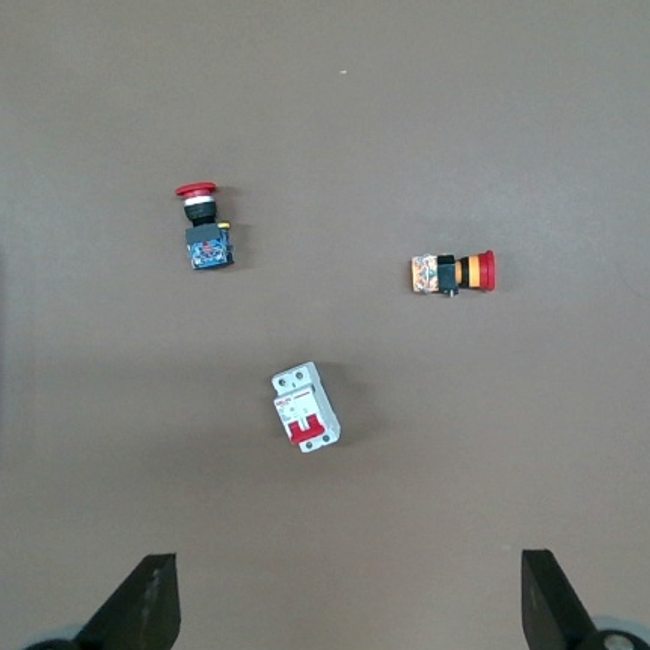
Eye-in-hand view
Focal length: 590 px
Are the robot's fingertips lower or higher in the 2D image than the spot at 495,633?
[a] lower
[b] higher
b
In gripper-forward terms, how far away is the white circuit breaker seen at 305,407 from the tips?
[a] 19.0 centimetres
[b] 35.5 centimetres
b
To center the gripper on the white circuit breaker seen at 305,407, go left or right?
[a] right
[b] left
b
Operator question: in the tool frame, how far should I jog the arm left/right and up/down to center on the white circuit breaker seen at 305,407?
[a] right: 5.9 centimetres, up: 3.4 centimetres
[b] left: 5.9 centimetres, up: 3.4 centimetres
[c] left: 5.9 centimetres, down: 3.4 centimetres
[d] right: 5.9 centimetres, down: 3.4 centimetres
c
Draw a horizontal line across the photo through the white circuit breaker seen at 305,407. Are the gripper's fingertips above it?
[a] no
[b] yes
a
